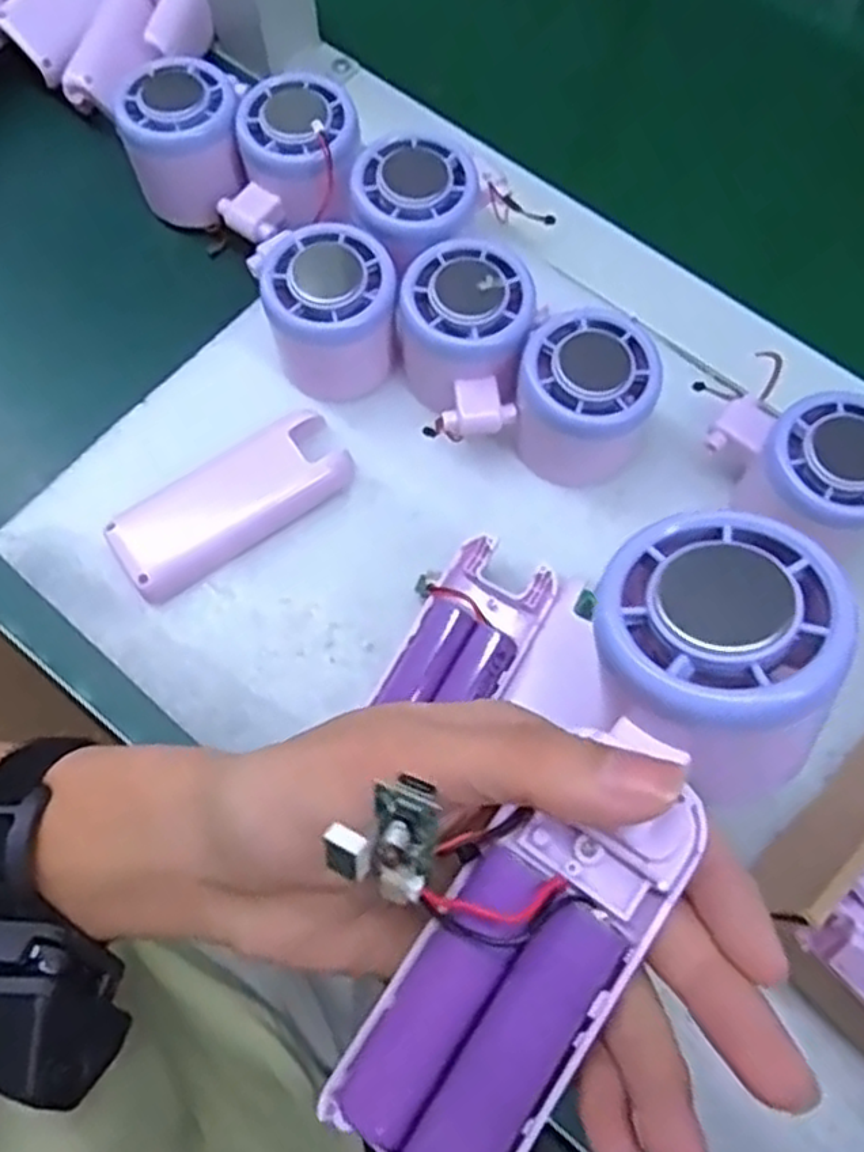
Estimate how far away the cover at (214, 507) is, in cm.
38.0
